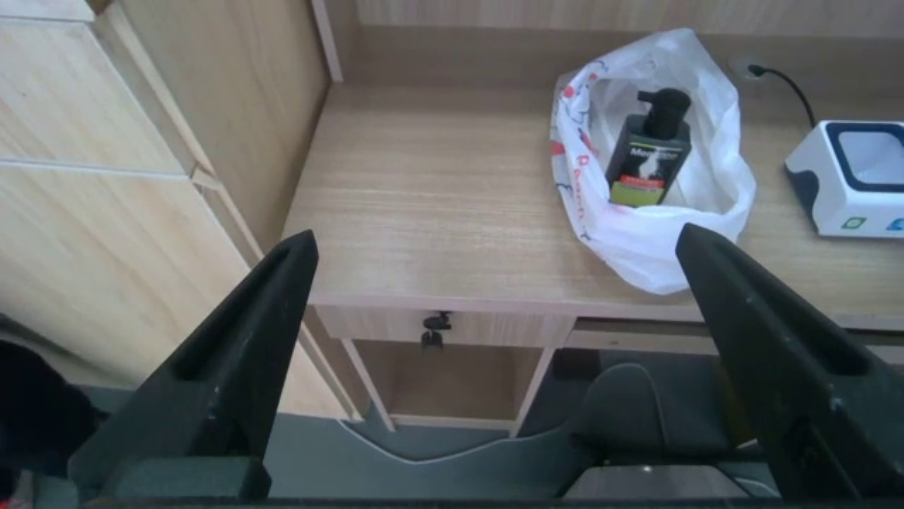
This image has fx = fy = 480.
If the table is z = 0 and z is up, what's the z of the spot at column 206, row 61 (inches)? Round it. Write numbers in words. six inches
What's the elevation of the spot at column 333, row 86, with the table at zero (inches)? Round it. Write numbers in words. zero inches
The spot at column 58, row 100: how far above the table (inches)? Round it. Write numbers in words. seven inches
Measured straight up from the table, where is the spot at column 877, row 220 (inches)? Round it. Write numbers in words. one inch
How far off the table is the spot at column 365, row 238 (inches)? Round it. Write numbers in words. zero inches
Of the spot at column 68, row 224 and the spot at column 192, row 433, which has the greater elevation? the spot at column 192, row 433
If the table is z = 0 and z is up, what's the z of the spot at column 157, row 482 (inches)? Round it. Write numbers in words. thirteen inches
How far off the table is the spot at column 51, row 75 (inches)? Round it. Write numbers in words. eight inches
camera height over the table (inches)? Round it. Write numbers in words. fifteen inches
